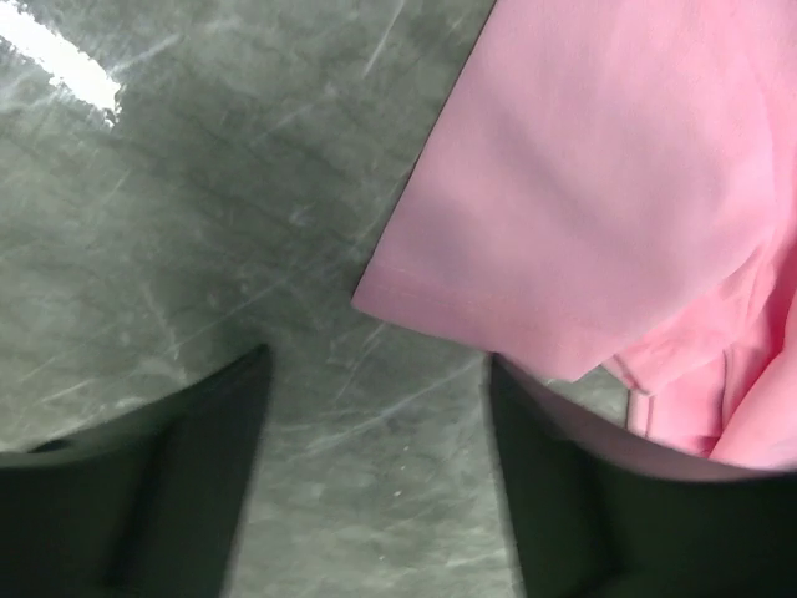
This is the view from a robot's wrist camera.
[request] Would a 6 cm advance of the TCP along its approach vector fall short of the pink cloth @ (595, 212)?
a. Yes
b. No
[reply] b
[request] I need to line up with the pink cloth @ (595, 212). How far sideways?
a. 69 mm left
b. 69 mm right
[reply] b
